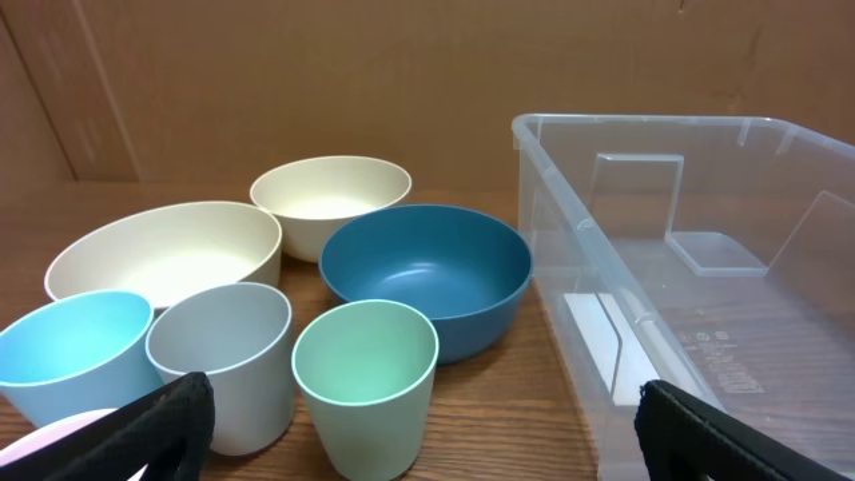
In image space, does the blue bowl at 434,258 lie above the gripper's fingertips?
Yep.
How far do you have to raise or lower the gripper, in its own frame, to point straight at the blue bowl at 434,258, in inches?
Go 5.2 inches down.
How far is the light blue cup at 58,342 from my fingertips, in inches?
11.1 inches, roughly.
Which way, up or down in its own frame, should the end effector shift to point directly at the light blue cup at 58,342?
Move the gripper down.
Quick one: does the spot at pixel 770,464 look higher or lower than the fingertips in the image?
In the image, the spot at pixel 770,464 appears lower than the fingertips.
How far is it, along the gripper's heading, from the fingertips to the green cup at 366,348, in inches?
5.7 inches more.
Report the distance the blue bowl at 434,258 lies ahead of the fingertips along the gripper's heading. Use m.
About 0.310 metres, forward only.
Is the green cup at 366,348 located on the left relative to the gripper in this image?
yep
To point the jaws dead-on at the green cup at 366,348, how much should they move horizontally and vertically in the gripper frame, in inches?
Shift 1.6 inches left and 4.3 inches down.
